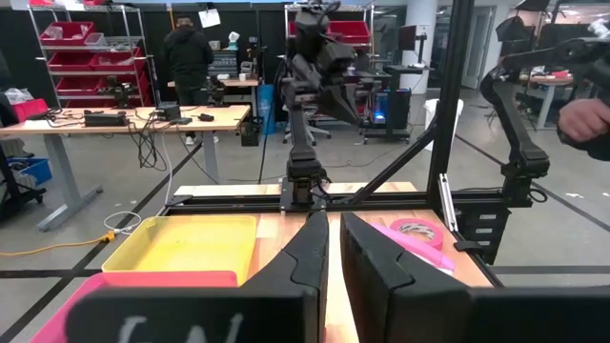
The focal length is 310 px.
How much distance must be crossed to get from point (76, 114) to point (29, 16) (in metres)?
2.56

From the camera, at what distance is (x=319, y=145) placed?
394.8 centimetres

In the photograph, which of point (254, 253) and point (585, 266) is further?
point (585, 266)

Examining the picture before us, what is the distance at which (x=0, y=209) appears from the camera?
2.41 metres

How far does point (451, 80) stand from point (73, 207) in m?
2.96

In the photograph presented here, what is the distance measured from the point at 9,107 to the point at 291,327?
2907 millimetres

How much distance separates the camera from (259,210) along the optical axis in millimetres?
841

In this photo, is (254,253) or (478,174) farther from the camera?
(478,174)

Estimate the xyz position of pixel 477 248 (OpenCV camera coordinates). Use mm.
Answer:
(372, 162, 673)

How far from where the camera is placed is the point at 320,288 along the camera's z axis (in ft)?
0.20

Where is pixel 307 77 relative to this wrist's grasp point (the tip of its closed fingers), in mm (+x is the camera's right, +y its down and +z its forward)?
(-10, -200, 465)

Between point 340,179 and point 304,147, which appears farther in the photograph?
point 340,179

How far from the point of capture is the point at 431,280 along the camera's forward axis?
0.06m

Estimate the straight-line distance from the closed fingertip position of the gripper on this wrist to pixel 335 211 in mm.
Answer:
739

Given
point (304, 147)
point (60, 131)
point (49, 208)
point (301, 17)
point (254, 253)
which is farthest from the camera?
point (49, 208)

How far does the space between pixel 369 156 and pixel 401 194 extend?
2720 mm

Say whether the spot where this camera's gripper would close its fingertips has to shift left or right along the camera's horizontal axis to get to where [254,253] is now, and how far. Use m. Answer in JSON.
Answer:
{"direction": "left", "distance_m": 0.126}

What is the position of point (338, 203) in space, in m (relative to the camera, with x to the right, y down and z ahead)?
(0.085, 0.078, 0.838)

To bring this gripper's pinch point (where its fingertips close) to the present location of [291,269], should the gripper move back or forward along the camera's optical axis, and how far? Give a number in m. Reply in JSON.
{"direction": "back", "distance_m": 0.044}

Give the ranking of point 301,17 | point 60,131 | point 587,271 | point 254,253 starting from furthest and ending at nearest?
point 60,131
point 587,271
point 254,253
point 301,17

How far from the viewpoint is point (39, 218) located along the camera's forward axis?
2463mm

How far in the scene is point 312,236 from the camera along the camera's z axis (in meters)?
0.08

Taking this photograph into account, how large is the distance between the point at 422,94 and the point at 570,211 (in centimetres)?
229.1

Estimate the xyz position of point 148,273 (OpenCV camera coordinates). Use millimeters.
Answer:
(-273, 170, 525)

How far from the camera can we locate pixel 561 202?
2567 millimetres

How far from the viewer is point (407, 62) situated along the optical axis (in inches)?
147.30

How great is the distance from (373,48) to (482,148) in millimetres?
1769
